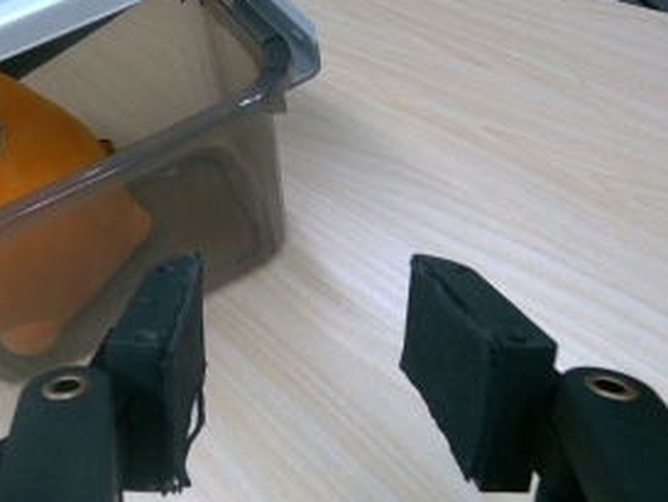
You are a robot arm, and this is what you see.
Determine whether the point at (x=656, y=20) is positioned farther from the camera than the point at (x=245, y=270). Return a boolean. Answer: true
Please identify which of the point at (x=216, y=18) and the point at (x=72, y=241) is nearest the camera. Answer: the point at (x=72, y=241)
Has the point at (x=590, y=263) got more than 44 cm of space between it and the camera? Return a boolean. Answer: false
Where along the depth axis is the point at (x=299, y=62), counting from the camera (centimetres)? Answer: 26.1 cm
Determine the distance from the point at (x=72, y=241) to the point at (x=590, y=263). Measure in centimetres. Answer: 26.3 cm
